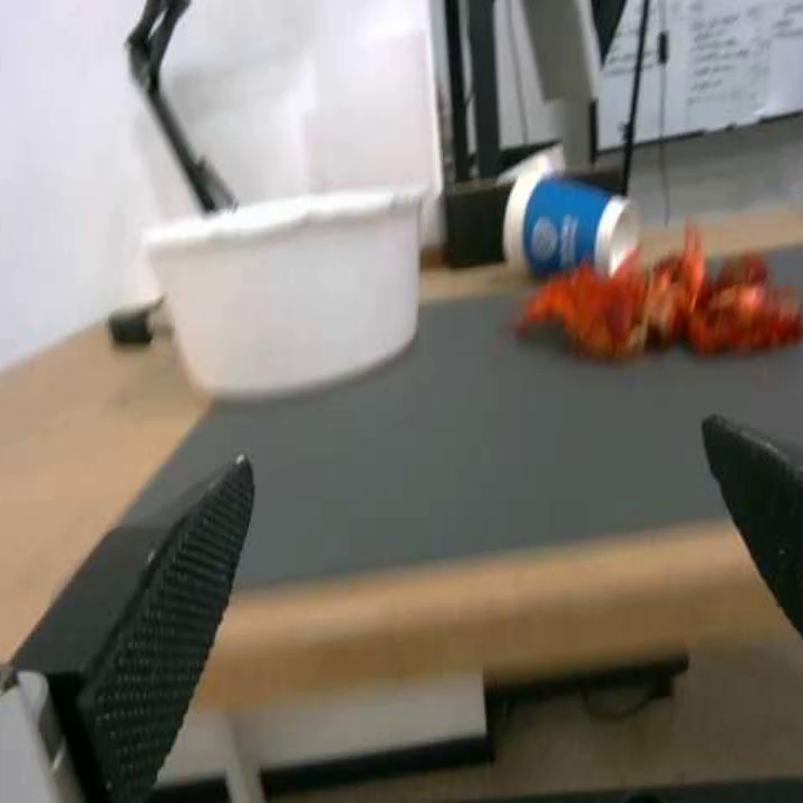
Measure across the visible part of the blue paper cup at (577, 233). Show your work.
Physical size ≈ 13.3 cm
Opposite edges: (504, 217), (636, 247)
Size in pixels = √((636 − 504)² + (247 − 217)²) = 135 px
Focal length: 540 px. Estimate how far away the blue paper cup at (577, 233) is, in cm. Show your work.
Distance from the camera = focal length × physical size ÷ size in pixels = 540 × 13.3 ÷ 135 = 53.2 cm
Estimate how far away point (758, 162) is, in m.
2.66
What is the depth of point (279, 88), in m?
0.73
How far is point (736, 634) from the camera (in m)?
0.18
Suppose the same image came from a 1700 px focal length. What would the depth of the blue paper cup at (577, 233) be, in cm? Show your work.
Distance from the camera = focal length × physical size ÷ size in pixels = 1700 × 13.3 ÷ 135 = 167.5 cm
